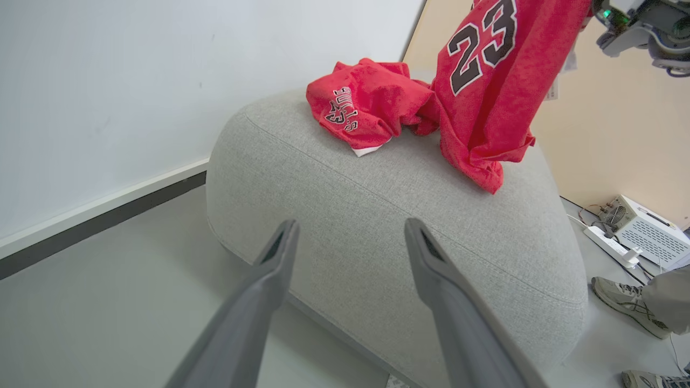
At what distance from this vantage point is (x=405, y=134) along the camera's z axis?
14.93 inches

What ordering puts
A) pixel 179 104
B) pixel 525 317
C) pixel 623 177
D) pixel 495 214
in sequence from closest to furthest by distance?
pixel 525 317 → pixel 495 214 → pixel 179 104 → pixel 623 177

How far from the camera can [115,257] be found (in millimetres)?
469

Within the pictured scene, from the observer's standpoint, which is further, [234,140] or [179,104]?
[179,104]

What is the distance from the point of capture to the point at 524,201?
0.35m

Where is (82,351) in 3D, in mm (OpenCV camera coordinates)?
(-378, 210, 351)

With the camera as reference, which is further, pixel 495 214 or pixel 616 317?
pixel 616 317

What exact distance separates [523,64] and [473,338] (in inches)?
12.14

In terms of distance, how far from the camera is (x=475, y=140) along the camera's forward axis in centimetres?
32.1

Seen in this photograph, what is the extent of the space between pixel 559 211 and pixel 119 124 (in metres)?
0.72

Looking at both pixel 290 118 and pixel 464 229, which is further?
pixel 290 118

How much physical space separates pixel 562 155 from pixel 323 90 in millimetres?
1309

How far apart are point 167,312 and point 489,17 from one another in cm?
62.2

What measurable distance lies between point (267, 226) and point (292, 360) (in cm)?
24.8

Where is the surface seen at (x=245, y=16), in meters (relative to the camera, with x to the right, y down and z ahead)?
(-0.209, -0.398, 0.535)

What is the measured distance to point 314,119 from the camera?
35.8 centimetres

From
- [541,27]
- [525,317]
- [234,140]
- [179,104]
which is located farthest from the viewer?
[179,104]

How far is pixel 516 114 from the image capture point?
28.0 centimetres

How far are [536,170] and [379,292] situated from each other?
338 millimetres

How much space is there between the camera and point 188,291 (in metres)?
0.47

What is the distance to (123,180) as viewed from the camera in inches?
19.36

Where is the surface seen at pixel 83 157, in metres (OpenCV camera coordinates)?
(-0.431, -0.079, 0.411)

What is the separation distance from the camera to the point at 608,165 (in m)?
1.09
